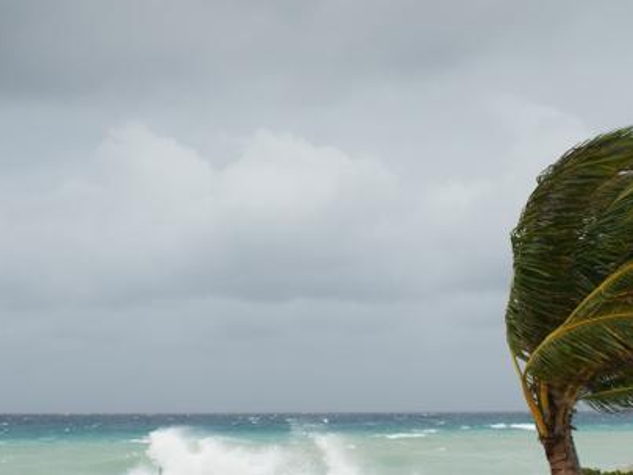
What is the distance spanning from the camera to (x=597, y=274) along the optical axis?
12.7 meters

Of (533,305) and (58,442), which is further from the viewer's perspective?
(58,442)

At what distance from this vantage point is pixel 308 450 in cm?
6645

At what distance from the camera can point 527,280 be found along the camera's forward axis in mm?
12696

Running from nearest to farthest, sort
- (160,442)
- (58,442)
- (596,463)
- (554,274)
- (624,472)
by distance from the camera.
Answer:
1. (554,274)
2. (624,472)
3. (160,442)
4. (596,463)
5. (58,442)

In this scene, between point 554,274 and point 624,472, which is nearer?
point 554,274

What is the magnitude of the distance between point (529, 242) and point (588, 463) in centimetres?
4750

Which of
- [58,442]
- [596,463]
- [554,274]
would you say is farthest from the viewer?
[58,442]

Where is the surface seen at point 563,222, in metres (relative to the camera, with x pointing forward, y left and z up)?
(12.84, -2.97, 0.17)

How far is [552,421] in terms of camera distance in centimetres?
1244

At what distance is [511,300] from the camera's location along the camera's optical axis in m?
12.9

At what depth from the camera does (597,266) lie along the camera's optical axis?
1275 cm

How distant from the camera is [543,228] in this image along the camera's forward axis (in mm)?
12759

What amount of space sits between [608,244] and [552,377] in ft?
6.02

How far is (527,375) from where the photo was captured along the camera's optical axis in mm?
12252

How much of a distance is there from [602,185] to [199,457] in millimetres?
23164

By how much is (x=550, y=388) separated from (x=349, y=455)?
48.7m

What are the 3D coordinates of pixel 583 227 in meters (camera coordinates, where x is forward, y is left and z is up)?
(12.92, -3.23, 0.12)

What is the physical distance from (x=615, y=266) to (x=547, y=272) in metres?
0.82

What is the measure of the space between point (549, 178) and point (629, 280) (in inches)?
64.8

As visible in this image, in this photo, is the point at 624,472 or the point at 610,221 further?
the point at 624,472

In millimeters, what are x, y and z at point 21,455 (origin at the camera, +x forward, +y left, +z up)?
(59541, 17017, -12561)

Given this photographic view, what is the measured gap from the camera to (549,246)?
1271 cm
